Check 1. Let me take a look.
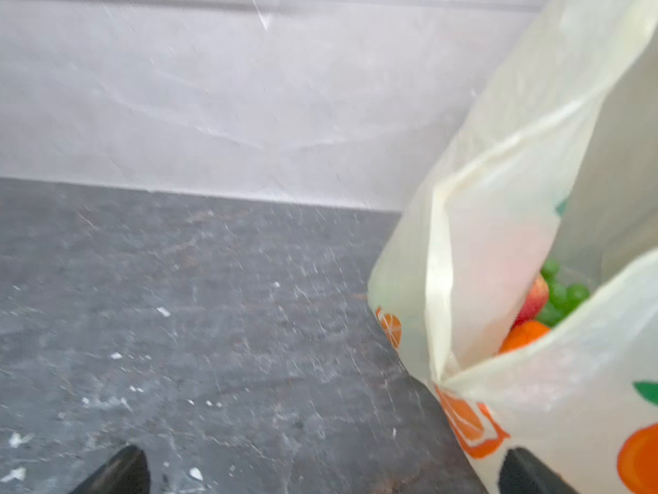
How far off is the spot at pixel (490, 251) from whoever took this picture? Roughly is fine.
6 inches
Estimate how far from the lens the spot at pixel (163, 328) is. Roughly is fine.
13 inches
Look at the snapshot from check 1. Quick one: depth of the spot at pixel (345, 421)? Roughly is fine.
10 inches
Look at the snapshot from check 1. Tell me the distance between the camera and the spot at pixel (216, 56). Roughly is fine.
18 inches
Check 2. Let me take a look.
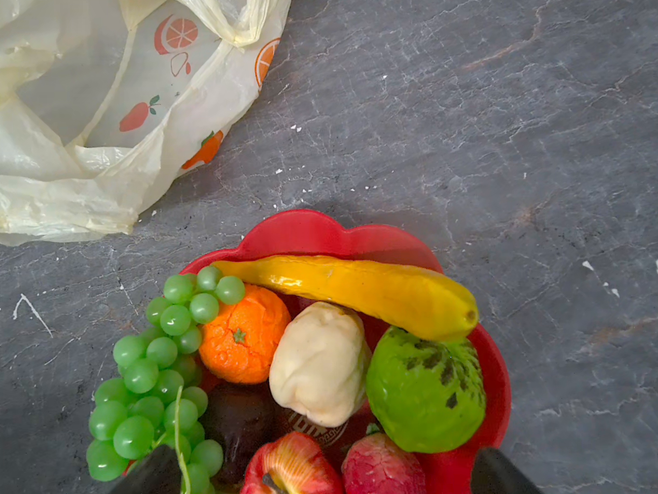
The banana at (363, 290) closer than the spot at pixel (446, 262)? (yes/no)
yes
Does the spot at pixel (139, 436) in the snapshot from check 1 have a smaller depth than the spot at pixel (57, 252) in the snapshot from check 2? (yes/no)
yes
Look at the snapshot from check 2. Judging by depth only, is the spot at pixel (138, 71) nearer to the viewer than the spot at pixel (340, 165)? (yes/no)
no
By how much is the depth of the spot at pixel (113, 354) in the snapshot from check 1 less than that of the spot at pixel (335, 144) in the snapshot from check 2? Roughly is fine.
3 inches
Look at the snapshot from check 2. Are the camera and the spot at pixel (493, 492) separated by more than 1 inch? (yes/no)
yes
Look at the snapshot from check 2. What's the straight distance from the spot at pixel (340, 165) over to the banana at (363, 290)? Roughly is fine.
7 inches
